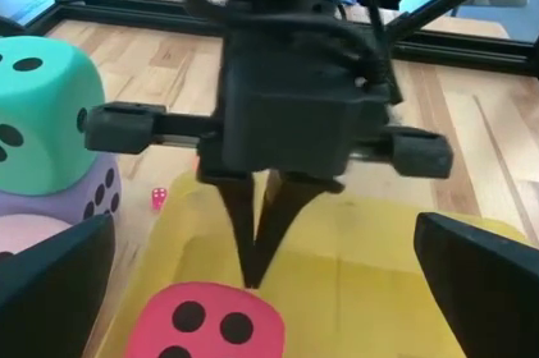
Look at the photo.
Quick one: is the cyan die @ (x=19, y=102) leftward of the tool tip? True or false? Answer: true
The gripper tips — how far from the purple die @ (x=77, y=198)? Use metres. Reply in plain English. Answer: Distance from the claw tips to the purple die @ (x=77, y=198) is estimated at 0.218 m.
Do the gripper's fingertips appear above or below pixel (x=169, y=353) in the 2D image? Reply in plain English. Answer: In the 2D image, the gripper's fingertips are above pixel (x=169, y=353).
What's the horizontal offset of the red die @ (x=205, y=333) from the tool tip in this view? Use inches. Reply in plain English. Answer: The TCP must translate sideways to align with the red die @ (x=205, y=333), by 1.0 in left.
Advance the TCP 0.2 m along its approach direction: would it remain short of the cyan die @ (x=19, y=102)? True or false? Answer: false
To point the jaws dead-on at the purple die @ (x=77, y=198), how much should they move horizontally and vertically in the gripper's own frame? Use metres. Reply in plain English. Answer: To center the purple die @ (x=77, y=198) on the tool axis, the gripper moves 0.120 m left and 0.072 m down.
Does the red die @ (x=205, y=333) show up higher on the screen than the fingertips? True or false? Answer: False.
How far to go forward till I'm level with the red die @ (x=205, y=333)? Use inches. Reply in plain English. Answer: The fingertips would draw level with the red die @ (x=205, y=333) after a forward move of 3.0 in.
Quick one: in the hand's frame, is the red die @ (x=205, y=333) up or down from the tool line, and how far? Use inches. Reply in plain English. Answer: The up/down move of the end effector in its own frame that lines it up with the red die @ (x=205, y=333) is 4.1 in down.
